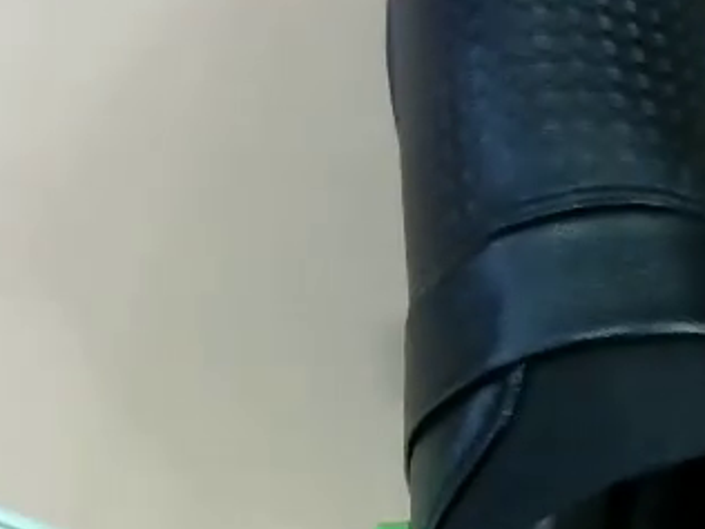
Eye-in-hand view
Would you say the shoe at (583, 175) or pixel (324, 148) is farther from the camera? Pixel (324, 148)
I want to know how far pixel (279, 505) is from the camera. 276 mm
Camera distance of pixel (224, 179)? 248 mm
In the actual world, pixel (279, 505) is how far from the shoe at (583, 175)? 195 mm
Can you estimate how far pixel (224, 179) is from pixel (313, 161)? 29 mm
